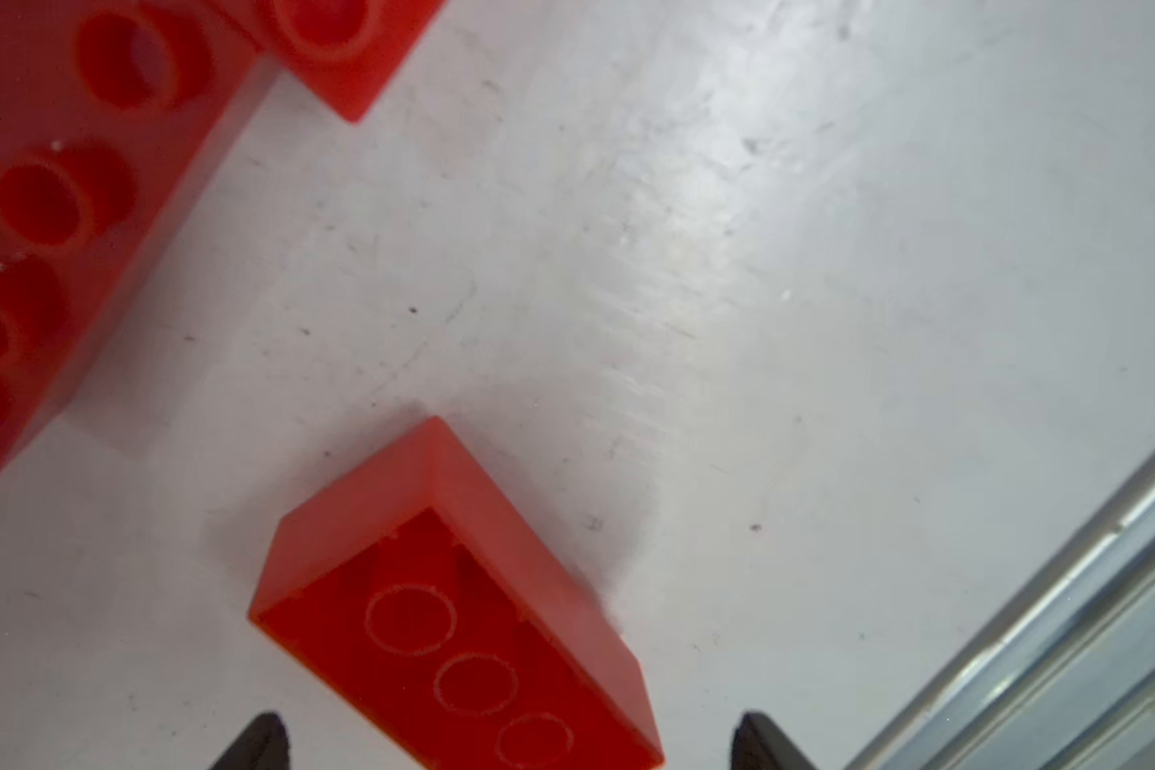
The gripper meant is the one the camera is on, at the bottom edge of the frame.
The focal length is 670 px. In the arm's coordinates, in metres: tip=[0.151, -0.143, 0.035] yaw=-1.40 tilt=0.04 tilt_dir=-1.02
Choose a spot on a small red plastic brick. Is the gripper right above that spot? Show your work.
Small red plastic brick: pixel (459, 619)
Where the gripper would land: (499, 717)
Gap right in the picture ~ -0.006 m
Gap up in the picture ~ 0.018 m
Picture right, in the arm's axes = (cos(yaw), sin(yaw)) = (cos(-1.40), sin(-1.40)) = (0.170, -0.985)
Picture up, in the arm's axes = (-sin(yaw), cos(yaw)) = (0.985, 0.170)
Move = gap right * picture right + gap up * picture up = -0.006 * (0.170, -0.985) + 0.018 * (0.985, 0.170) = (0.017, 0.009) m
Goal = tip + move = (0.151, -0.143) + (0.017, 0.009) = (0.168, -0.134) m
Distance to move = sqrt(0.017**2 + 0.009**2) = 0.019 m
Lined up (within 0.02 m)? 0.019 < 0.02, so yes
